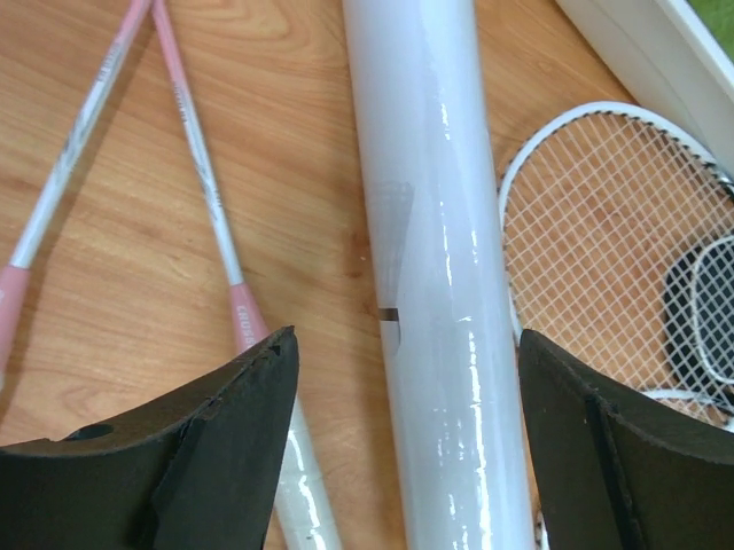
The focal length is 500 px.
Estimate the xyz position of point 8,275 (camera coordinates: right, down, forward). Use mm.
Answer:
(-146, 0, 214)

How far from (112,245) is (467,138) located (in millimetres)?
171

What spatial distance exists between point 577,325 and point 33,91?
1.036 ft

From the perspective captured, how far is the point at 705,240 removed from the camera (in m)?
0.33

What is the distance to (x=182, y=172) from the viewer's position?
250mm

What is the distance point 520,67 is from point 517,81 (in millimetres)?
10

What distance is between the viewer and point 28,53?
23.5cm

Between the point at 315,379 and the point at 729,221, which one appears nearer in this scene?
the point at 315,379

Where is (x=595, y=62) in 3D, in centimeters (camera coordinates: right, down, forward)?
(15.4, -14.3, 32.0)

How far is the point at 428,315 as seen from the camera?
218 millimetres

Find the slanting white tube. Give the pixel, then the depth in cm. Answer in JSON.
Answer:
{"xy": [435, 264], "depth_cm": 21.7}

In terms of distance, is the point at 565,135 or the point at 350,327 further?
the point at 565,135

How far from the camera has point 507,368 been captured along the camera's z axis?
222mm

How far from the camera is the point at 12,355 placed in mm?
230

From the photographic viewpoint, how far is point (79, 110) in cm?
22.5

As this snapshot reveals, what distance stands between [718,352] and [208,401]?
35.4 cm

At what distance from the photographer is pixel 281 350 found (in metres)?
0.13

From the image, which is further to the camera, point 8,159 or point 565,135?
point 565,135
